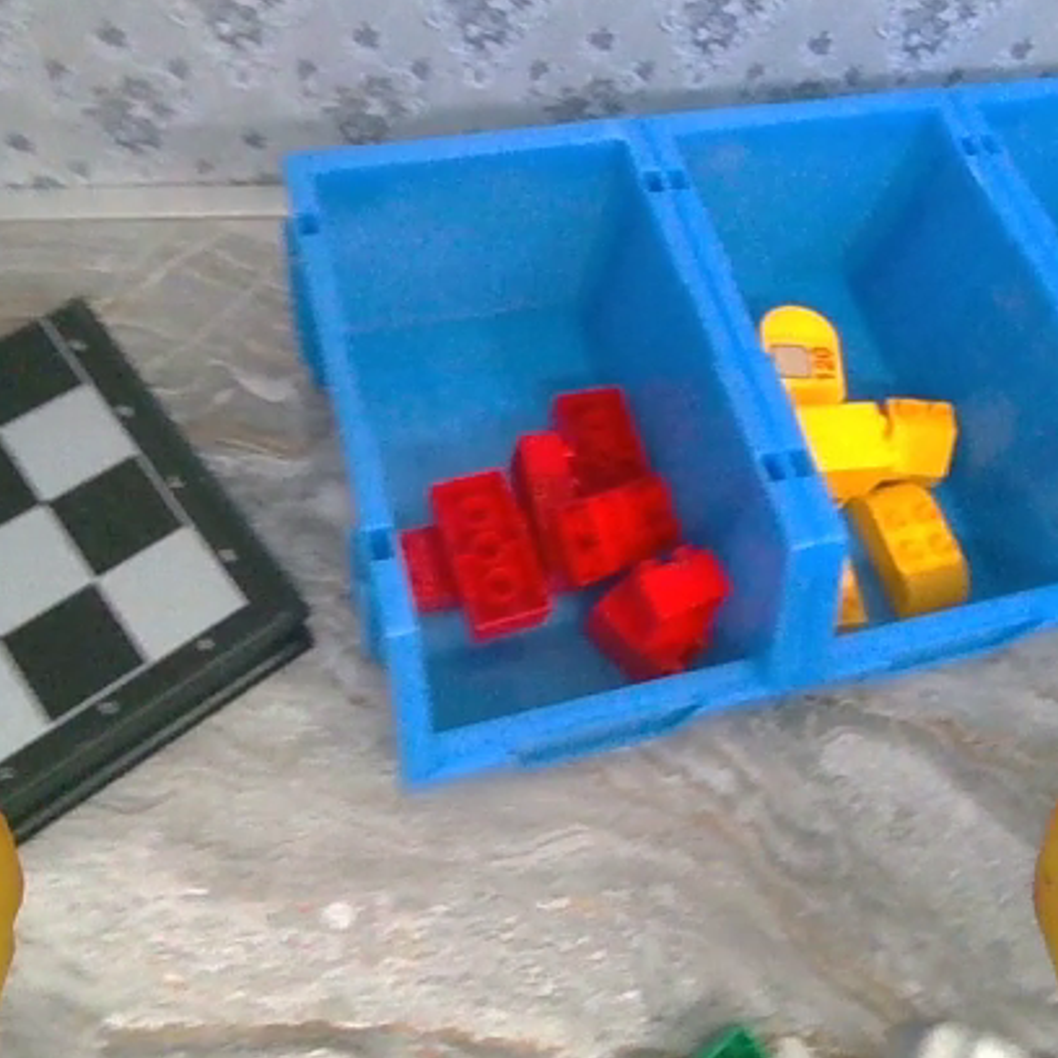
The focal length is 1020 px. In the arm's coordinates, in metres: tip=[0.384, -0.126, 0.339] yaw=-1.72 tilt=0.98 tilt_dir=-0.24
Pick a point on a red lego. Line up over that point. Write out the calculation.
Red lego: pixel (646, 626)
Where the gripper would land: (401, 1011)
Gap right in the image ≈ 0.085 m
Gap up in the image ≈ 0.132 m
Image right, in the arm's axes = (cos(yaw), sin(yaw)) = (cos(-1.72), sin(-1.72)) = (-0.149, -0.989)
Image up, in the arm's axes = (-sin(yaw), cos(yaw)) = (0.989, -0.149)
Move = gap right · image right + gap up · image up = 0.085 · (-0.149, -0.989) + 0.132 · (0.989, -0.149) = (0.118, -0.104) m
Goal = tip + move = (0.384, -0.126) + (0.118, -0.104) = (0.502, -0.230) m
Distance to move = √(0.118² + (-0.104)²) = 0.157 m
Already lined up (within 0.02 m)? 0.157 ≥ 0.02, so no
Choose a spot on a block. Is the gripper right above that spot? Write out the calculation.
Block: pixel (901, 527)
Where the gripper would land: (401, 1011)
Gap right in the image ≈ 0.213 m
Gap up in the image ≈ 0.196 m
Image right, in the arm's axes = (cos(yaw), sin(yaw)) = (cos(-1.72), sin(-1.72)) = (-0.149, -0.989)
Image up, in the arm's axes = (-sin(yaw), cos(yaw)) = (0.989, -0.149)
Move = gap right · image right + gap up · image up = 0.213 · (-0.149, -0.989) + 0.196 · (0.989, -0.149) = (0.162, -0.240) m
Goal = tip + move = (0.384, -0.126) + (0.162, -0.240) = (0.546, -0.366) m
Distance to move = √(0.162² + (-0.240)²) = 0.290 m
Lined up (within 0.02 m)? 0.290 ≥ 0.02, so no
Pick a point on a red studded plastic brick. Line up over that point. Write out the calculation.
Red studded plastic brick: pixel (499, 574)
Where the gripper would land: (401, 1011)
Gap right in the image ≈ 0.028 m
Gap up in the image ≈ 0.154 m
Image right, in the arm's axes = (cos(yaw), sin(yaw)) = (cos(-1.72), sin(-1.72)) = (-0.149, -0.989)
Image up, in the arm's axes = (-sin(yaw), cos(yaw)) = (0.989, -0.149)
Move = gap right · image right + gap up · image up = 0.028 · (-0.149, -0.989) + 0.154 · (0.989, -0.149) = (0.148, -0.051) m
Goal = tip + move = (0.384, -0.126) + (0.148, -0.051) = (0.532, -0.177) m
Distance to move = √(0.148² + (-0.051)²) = 0.157 m
Already lined up (within 0.02 m)? 0.157 ≥ 0.02, so no
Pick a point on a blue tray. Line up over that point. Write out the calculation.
Blue tray: pixel (1010, 245)
Where the gripper would land: (401, 1011)
Gap right in the image ≈ 0.237 m
Gap up in the image ≈ 0.286 m
Image right, in the arm's axes = (cos(yaw), sin(yaw)) = (cos(-1.72), sin(-1.72)) = (-0.149, -0.989)
Image up, in the arm's axes = (-sin(yaw), cos(yaw)) = (0.989, -0.149)
Move = gap right · image right + gap up · image up = 0.237 · (-0.149, -0.989) + 0.286 · (0.989, -0.149) = (0.248, -0.277) m
Goal = tip + move = (0.384, -0.126) + (0.248, -0.277) = (0.632, -0.403) m
Distance to move = √(0.248² + (-0.277)²) = 0.372 m
Already lined up (within 0.02 m)? 0.372 ≥ 0.02, so no
